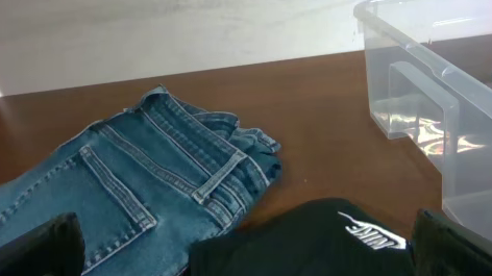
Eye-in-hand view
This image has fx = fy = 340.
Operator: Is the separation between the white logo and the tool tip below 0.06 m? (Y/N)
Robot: N
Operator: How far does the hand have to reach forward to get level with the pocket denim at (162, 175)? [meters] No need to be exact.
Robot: 0.20 m ahead.
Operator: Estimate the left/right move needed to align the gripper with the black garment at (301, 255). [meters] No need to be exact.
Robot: My estimate is 0.04 m right.
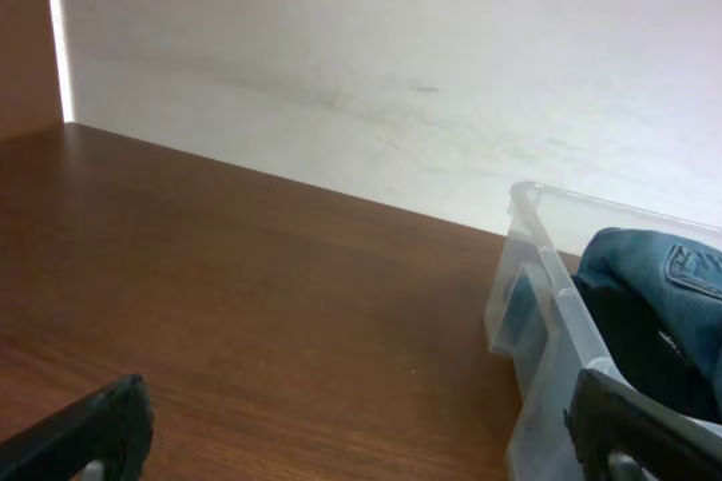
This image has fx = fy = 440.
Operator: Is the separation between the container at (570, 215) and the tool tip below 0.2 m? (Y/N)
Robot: N
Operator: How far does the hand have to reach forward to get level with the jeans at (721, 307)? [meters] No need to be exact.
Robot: 0.12 m ahead.
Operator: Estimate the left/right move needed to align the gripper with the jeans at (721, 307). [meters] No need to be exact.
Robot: My estimate is 0.19 m right.
